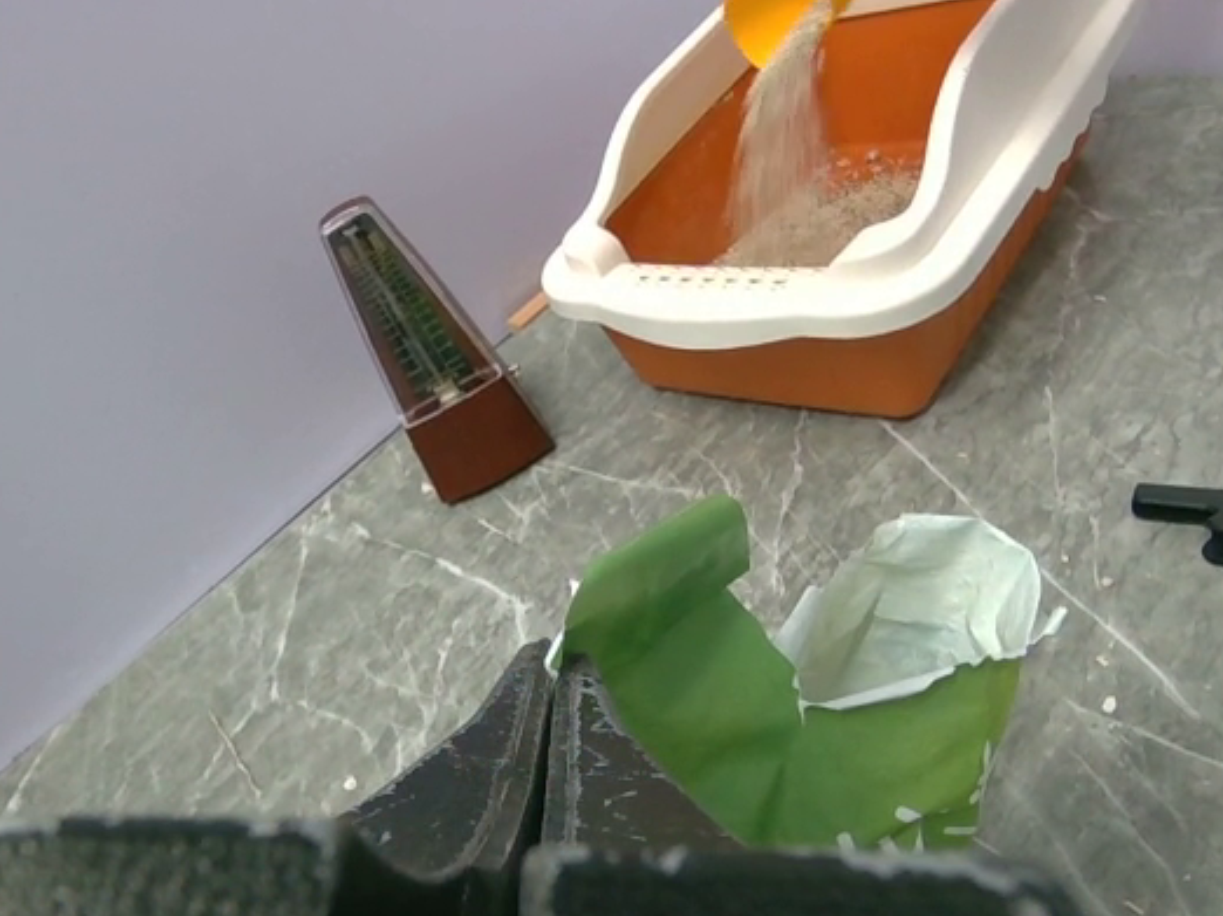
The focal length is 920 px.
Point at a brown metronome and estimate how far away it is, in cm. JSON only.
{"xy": [474, 432], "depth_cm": 64.2}
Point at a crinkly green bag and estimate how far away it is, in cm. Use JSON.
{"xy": [849, 729], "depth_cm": 21.0}
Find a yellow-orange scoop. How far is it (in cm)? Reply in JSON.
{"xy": [755, 33], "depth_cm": 51.6}
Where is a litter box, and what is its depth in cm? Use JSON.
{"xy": [964, 87], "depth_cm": 47.0}
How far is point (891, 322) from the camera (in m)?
0.460
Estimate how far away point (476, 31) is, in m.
0.720
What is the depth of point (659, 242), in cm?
67.2
